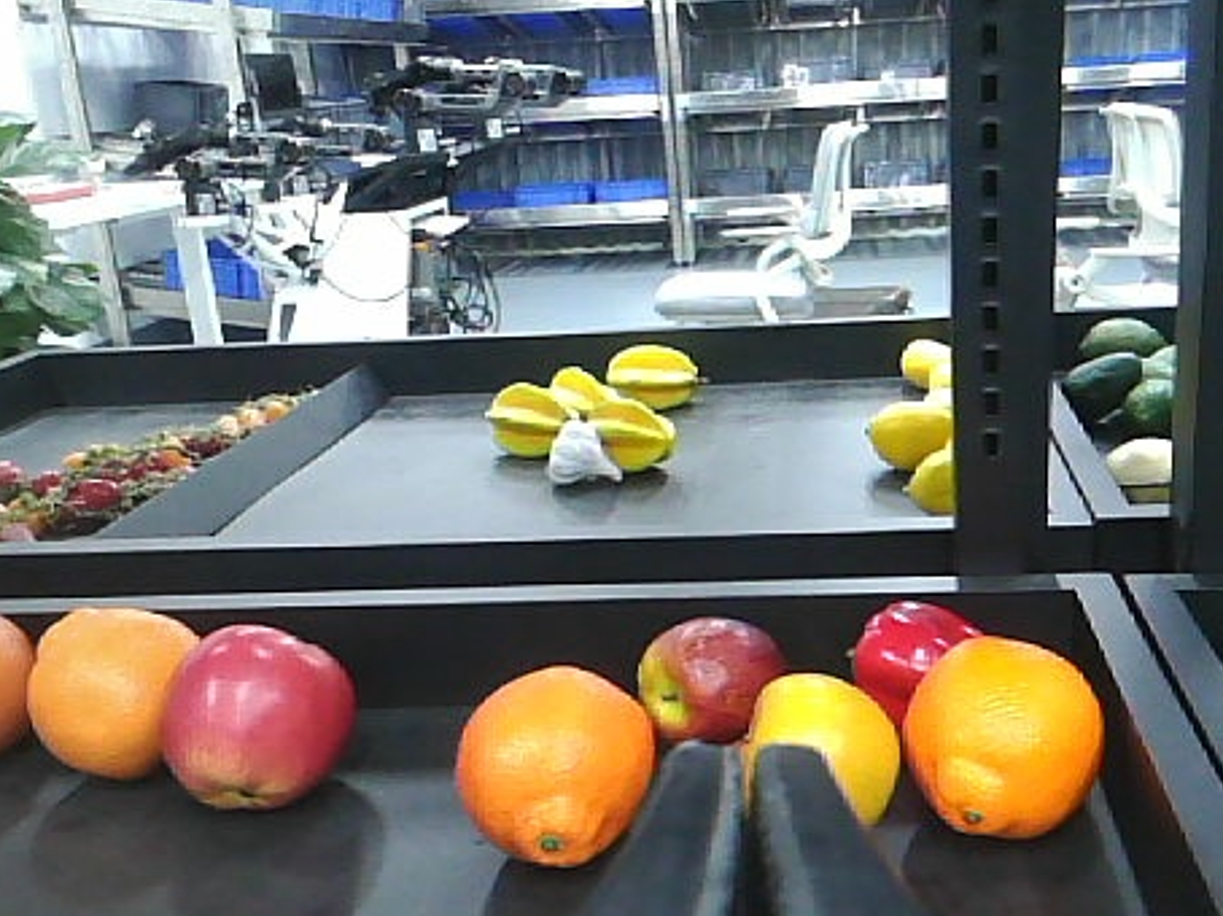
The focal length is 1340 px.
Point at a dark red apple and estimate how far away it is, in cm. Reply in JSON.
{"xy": [259, 701], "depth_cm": 67.4}
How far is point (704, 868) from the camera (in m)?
0.093
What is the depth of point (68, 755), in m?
0.724
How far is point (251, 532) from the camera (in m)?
1.150
